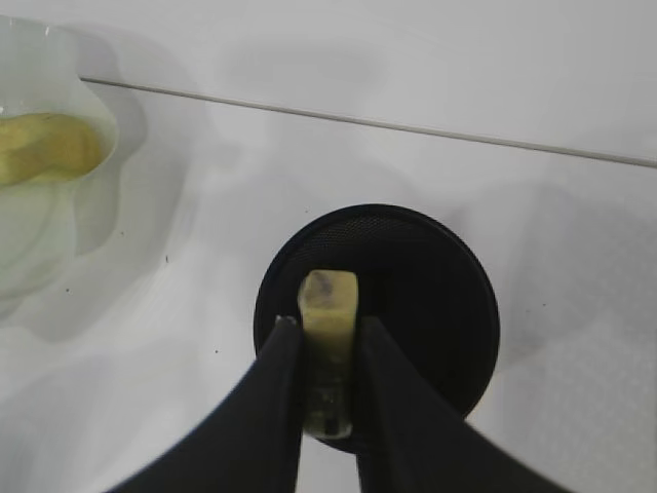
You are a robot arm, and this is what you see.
The pale yellow eraser at (330,307) or the spot at (484,160), farther from camera?
A. the pale yellow eraser at (330,307)
B. the spot at (484,160)
=> B
Which object has the greater depth, the spot at (12,174) or the spot at (126,211)?
A. the spot at (12,174)
B. the spot at (126,211)
=> B
ok so the spot at (24,138) and the spot at (371,369), which one is further away from the camera in this shot
A. the spot at (24,138)
B. the spot at (371,369)
=> A
Depth of the spot at (114,194) from the viewer?
A. 6 inches
B. 12 inches
C. 27 inches
=> B
